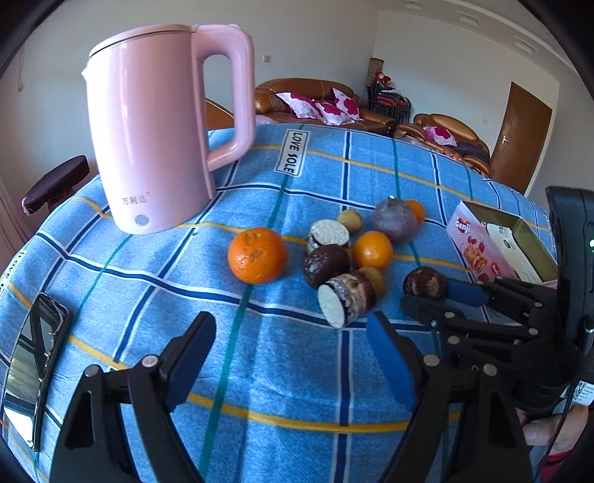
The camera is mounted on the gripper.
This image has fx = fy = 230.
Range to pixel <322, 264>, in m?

Pixel <322, 264> sits about 0.159 m away.

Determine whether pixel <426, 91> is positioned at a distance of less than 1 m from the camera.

nope

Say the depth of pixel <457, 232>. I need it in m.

It's roughly 0.230 m from the lens.

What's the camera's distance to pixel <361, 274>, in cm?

About 15.0 cm.

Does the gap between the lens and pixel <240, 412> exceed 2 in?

yep

